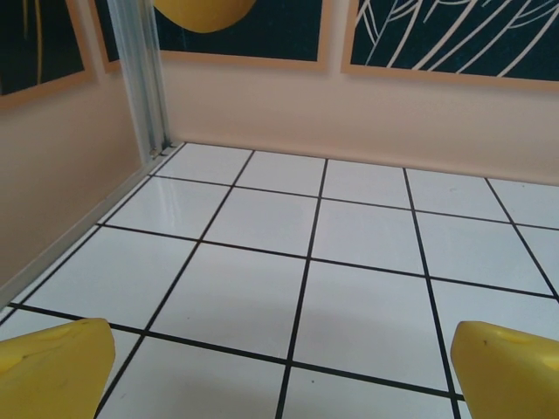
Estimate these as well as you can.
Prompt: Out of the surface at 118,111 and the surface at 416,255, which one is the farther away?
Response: surface at 118,111

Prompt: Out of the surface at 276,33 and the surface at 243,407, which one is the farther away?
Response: surface at 276,33

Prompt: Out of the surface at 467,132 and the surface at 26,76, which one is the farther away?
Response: surface at 467,132

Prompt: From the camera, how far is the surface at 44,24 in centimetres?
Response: 33.2

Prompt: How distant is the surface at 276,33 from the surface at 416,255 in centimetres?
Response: 31.7

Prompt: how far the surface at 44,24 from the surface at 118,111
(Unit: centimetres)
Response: 12.3

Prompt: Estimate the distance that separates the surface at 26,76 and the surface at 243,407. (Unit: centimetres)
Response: 34.5

